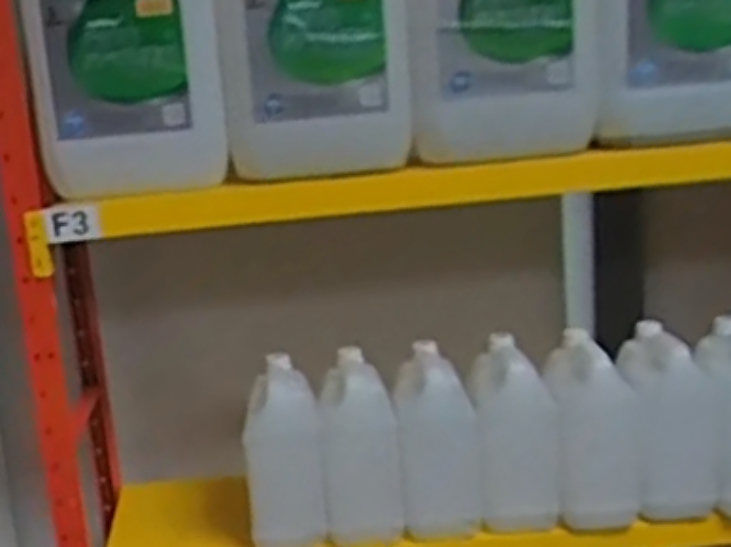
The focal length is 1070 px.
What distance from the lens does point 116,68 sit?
5.061ft

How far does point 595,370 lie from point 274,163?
0.616m

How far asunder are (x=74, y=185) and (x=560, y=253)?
3.452ft

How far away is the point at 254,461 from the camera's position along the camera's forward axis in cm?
170.9

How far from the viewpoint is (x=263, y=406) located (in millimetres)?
1673

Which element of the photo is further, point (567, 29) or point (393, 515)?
point (393, 515)

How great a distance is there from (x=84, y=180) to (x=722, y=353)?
1.116 meters

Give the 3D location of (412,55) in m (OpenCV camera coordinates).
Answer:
(0.068, -0.320, 1.619)

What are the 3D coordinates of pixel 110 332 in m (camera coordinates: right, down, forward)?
(-0.543, 0.126, 2.245)

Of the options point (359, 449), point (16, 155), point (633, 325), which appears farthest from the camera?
point (633, 325)

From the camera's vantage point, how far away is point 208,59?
1594 mm

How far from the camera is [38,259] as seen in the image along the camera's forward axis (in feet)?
5.186

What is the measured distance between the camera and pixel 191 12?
5.159ft

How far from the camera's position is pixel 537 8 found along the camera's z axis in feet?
5.105

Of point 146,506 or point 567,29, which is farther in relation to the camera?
point 146,506

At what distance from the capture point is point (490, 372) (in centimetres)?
174.2

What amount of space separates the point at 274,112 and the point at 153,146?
0.635 ft

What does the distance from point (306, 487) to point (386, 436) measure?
0.501 ft

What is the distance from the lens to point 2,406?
216.1 centimetres

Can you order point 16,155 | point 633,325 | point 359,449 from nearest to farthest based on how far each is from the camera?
point 16,155
point 359,449
point 633,325

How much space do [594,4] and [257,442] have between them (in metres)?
0.830

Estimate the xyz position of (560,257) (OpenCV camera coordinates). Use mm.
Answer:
(397, -30, 2241)
